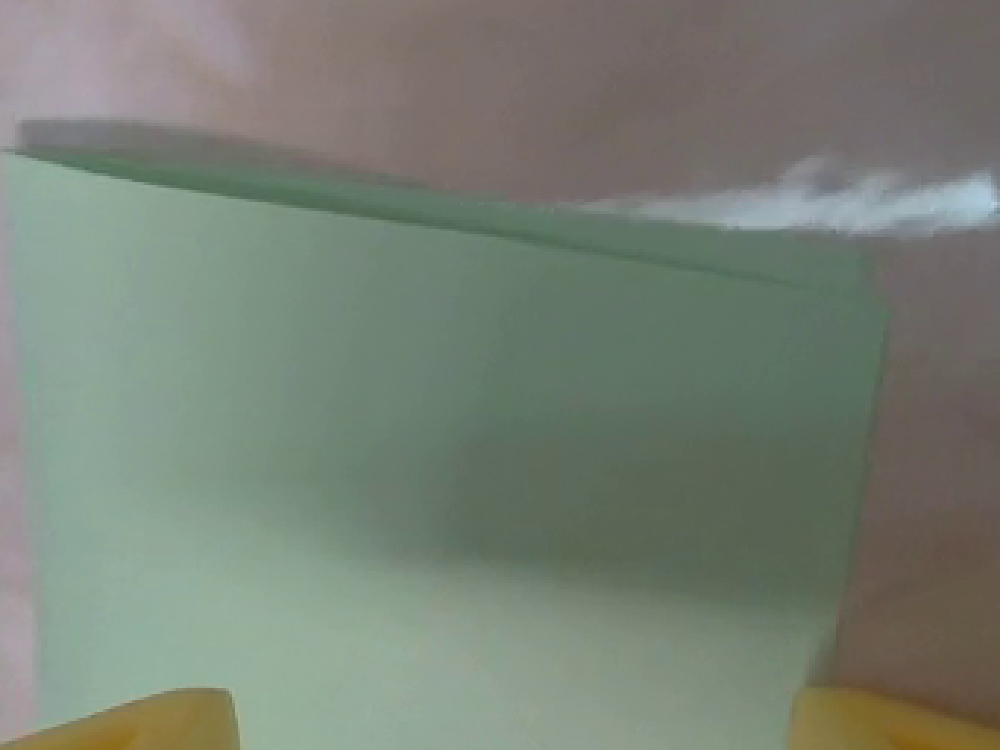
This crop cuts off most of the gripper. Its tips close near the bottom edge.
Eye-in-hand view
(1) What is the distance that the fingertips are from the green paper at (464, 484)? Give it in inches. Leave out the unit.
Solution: 1
